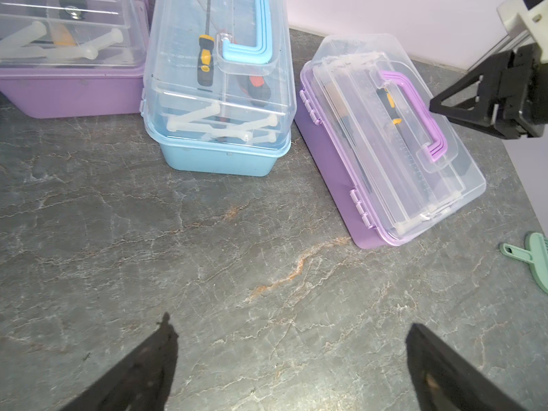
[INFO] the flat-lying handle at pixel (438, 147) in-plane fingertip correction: Right by 22.3 cm, up by 0.5 cm.
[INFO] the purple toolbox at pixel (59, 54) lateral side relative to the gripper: Left.
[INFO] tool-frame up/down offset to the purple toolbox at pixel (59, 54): Up by 10.8 cm.
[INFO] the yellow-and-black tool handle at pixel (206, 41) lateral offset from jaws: Left by 8.1 cm.
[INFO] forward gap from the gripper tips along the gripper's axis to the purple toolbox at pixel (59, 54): 19.7 cm.
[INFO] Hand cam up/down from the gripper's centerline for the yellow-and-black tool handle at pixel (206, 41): Up.
